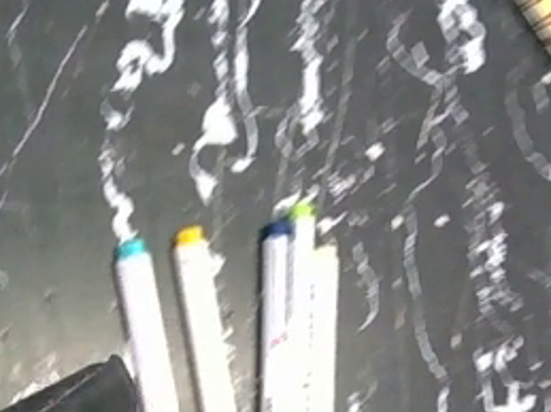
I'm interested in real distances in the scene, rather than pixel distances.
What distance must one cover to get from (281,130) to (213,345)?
0.352 feet

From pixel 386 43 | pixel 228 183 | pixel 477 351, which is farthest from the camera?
pixel 386 43

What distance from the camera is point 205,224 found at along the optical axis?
1.191 feet

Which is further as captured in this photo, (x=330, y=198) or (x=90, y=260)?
(x=330, y=198)

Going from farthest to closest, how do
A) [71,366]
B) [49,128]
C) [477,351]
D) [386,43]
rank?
[386,43] > [477,351] > [49,128] > [71,366]

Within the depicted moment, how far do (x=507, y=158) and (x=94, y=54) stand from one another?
21.8cm

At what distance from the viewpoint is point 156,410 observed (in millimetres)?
331

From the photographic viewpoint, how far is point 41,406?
12.2 centimetres

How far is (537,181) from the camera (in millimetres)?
450

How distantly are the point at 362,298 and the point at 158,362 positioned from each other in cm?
10.1

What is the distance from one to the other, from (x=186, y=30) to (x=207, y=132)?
0.155ft

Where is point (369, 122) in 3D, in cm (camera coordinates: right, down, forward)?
(4.7, -4.1, 41.3)

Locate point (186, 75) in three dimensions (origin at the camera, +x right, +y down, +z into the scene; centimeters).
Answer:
(-3.8, -5.6, 37.9)

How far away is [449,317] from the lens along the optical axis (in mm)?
402

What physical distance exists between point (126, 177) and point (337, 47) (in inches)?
5.06

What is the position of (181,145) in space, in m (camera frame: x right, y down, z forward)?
(-0.039, -0.025, 0.369)

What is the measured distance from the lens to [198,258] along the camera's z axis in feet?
1.139

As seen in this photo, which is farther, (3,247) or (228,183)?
(228,183)

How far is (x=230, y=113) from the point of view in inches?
15.05

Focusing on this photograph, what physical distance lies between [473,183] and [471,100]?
47 millimetres

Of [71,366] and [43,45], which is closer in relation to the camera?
[71,366]

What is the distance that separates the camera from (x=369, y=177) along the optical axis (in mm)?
404

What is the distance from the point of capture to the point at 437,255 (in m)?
0.409
